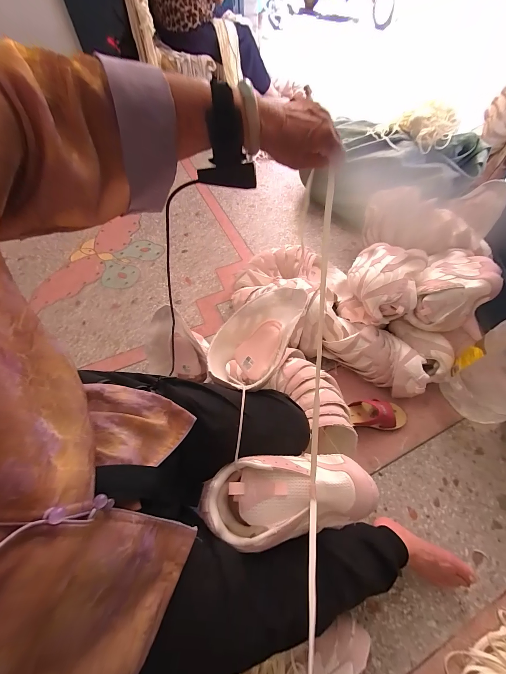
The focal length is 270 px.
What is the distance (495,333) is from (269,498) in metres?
0.727

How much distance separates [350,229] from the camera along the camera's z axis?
1.223 metres

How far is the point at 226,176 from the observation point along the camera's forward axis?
334 mm

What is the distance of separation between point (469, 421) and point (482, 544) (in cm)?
30.4

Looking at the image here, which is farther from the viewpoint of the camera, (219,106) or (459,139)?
(459,139)

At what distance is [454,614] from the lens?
584mm

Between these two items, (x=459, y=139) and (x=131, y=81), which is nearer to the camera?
(x=131, y=81)

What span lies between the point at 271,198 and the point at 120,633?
151.4cm

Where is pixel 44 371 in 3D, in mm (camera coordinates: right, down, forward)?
(-162, 27, 214)

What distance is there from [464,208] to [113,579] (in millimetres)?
1359

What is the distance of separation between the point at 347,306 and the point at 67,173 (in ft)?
2.744

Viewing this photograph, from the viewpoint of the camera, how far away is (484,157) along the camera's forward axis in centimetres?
106.1

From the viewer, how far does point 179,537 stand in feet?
1.069

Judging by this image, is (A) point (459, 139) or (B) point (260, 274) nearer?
(B) point (260, 274)

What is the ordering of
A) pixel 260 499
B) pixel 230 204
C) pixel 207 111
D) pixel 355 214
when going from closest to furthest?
pixel 207 111
pixel 260 499
pixel 355 214
pixel 230 204

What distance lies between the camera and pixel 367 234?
999 mm

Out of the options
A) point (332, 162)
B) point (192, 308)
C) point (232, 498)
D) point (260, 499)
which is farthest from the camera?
point (192, 308)

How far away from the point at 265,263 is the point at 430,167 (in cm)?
76.0

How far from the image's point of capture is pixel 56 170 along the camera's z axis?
235 mm

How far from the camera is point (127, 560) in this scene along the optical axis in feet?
0.838

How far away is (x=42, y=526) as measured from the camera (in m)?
0.173

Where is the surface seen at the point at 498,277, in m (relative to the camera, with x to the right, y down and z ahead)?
(0.642, -0.156, 0.705)

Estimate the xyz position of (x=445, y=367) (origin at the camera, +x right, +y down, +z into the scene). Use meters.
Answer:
(0.539, 0.086, 0.753)
